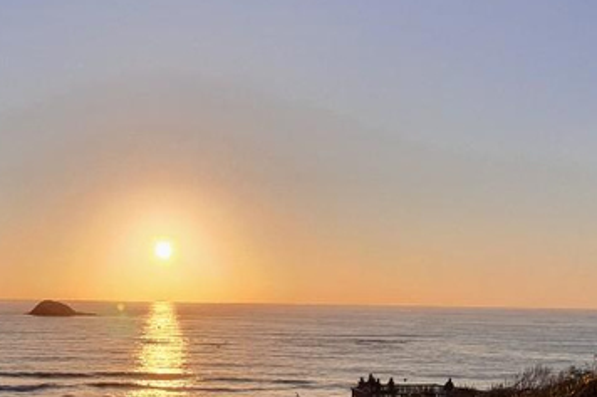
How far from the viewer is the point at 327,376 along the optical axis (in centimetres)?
7895

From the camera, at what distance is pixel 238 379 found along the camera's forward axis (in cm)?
7777

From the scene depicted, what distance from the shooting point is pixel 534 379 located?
25249 mm

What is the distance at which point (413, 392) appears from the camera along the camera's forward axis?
2927cm

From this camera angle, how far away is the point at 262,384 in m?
72.9

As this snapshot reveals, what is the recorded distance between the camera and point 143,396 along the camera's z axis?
65.5 m

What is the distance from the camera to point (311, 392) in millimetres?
65013

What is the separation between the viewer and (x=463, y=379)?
70591 mm

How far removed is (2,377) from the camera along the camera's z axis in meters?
77.7
